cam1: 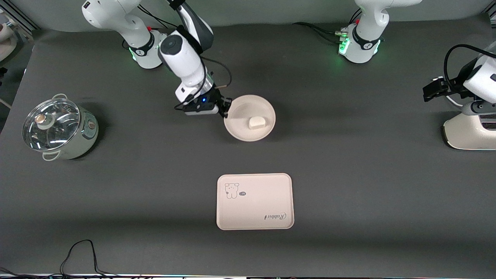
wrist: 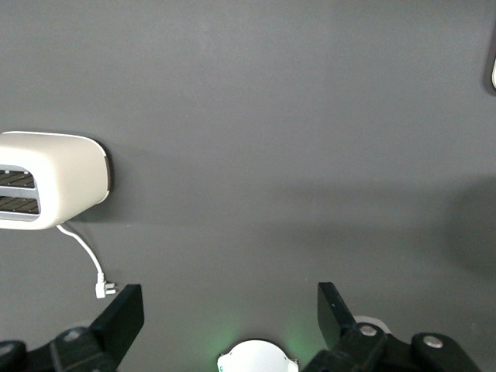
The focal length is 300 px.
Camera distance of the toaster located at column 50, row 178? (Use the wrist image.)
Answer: I'd estimate 44.3 centimetres.
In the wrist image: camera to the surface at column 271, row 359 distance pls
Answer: Its depth is about 65.5 centimetres.
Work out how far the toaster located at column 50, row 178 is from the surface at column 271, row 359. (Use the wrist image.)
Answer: 56.3 centimetres or so.
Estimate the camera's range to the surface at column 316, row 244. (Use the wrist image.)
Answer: It's 60.8 centimetres away.
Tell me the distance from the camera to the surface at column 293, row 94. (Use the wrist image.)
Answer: The surface at column 293, row 94 sits about 52.7 centimetres away.
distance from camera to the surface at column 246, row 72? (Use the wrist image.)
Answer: 52.3 centimetres from the camera.
